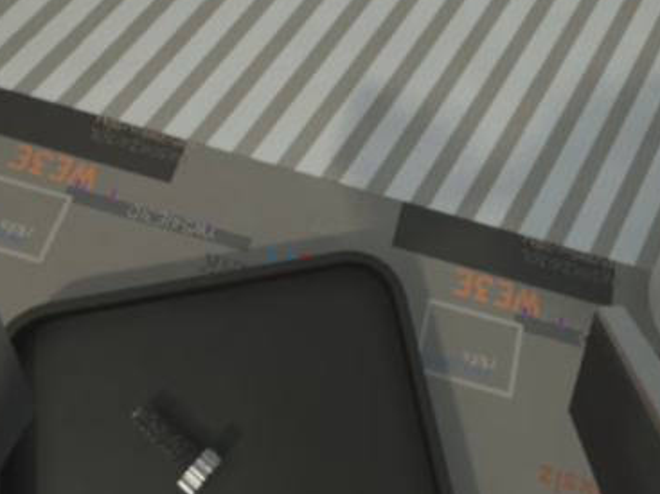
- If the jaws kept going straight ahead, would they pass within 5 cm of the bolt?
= no
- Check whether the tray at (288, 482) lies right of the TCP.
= no
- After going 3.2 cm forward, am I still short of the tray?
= yes
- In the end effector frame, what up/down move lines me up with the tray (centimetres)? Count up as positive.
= -10.4
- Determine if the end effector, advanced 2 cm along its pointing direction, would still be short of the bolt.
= yes
